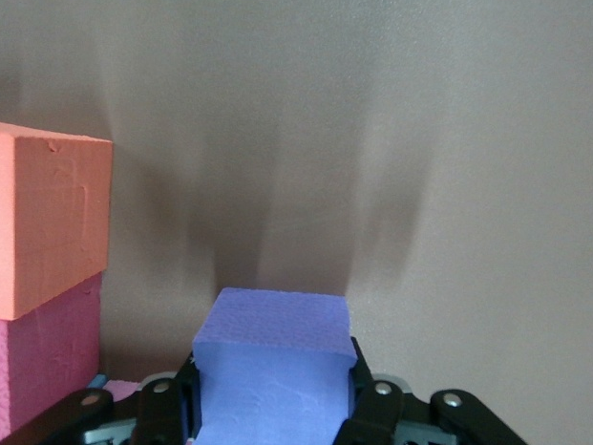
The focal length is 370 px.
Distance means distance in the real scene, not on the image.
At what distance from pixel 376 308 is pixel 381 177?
6.5 cm

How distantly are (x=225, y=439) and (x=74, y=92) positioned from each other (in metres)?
0.159

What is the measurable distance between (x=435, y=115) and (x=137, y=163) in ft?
0.451

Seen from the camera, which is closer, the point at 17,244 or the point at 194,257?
the point at 17,244

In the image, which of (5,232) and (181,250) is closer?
(5,232)

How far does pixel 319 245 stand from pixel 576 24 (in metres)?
0.146

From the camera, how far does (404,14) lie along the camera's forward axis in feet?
0.516

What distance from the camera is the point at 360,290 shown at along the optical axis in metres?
0.181

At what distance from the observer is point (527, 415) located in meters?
0.192

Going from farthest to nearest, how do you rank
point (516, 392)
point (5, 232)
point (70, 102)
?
point (516, 392)
point (70, 102)
point (5, 232)

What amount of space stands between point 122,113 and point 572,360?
0.252m

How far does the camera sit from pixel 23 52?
0.164 m

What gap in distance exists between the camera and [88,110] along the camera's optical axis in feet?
0.552

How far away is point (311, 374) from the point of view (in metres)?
0.129

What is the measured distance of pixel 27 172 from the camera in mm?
121

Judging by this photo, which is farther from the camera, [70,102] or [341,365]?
[70,102]

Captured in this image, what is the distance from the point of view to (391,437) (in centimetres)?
8.5

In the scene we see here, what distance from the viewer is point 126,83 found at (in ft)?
0.543

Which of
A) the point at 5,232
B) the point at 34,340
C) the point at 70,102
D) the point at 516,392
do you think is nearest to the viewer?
the point at 5,232

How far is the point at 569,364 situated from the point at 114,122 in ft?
0.832

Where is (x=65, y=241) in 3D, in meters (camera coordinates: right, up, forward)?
(-0.091, -0.007, 0.146)

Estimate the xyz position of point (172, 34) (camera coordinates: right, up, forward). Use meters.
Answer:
(-0.054, 0.081, 0.161)

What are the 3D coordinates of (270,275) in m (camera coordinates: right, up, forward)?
(-0.012, -0.026, 0.180)
